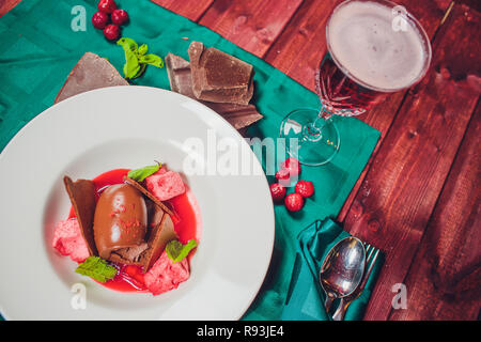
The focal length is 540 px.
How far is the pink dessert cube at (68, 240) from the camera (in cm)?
54.8
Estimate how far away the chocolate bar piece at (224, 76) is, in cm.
59.9
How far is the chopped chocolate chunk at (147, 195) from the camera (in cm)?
56.5
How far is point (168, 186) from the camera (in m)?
0.566
